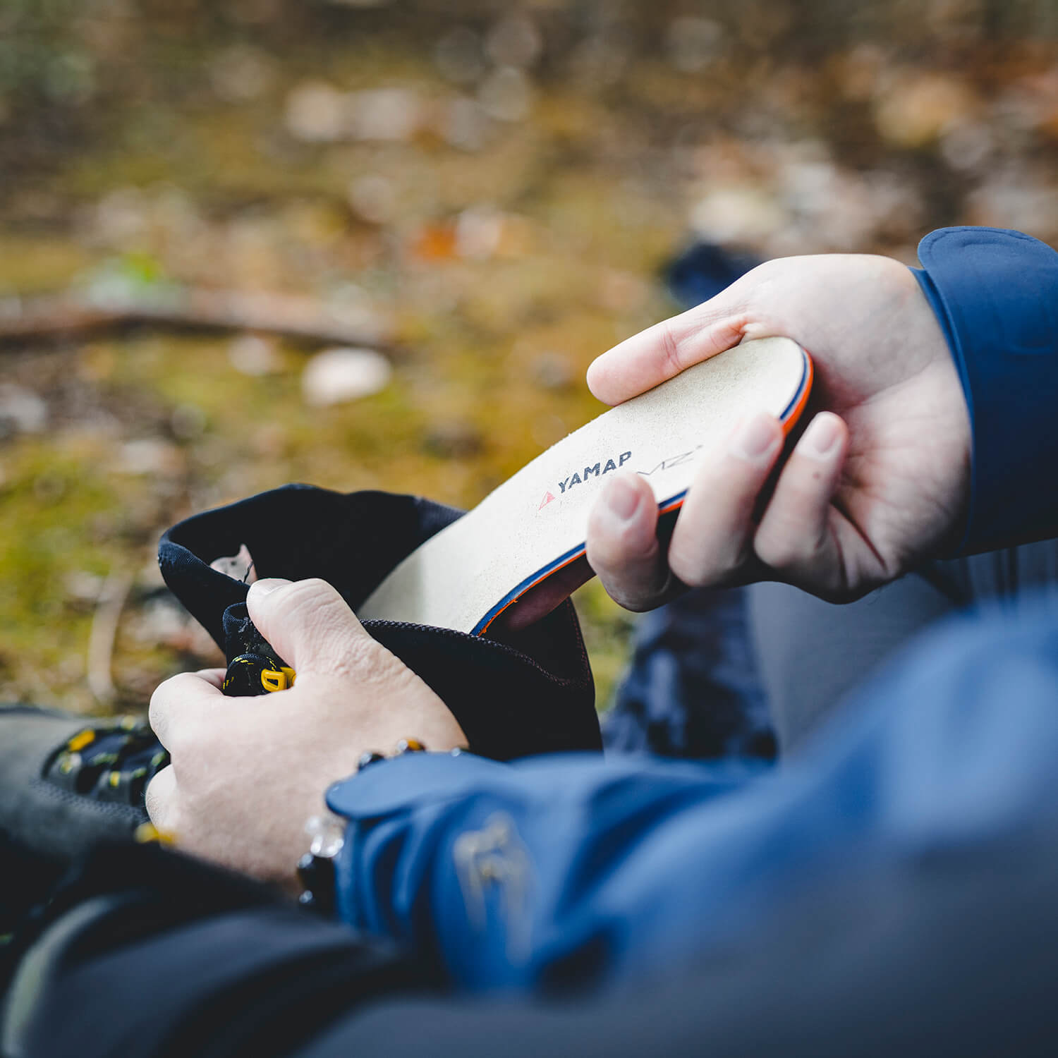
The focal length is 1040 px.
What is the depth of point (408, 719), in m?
0.261
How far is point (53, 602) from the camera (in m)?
0.438
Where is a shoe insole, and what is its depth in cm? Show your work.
Location: (577, 480)
Endpoints: (361, 617), (799, 347)
Apparent size = sqrt((799 - 361)^2 + (617 - 347)^2) = 515 px
True size: about 17.0 cm
Distance = focal length * true size / apparent size = 1040 * 17.0 / 515 = 34.3 cm
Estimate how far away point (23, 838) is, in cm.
31.0
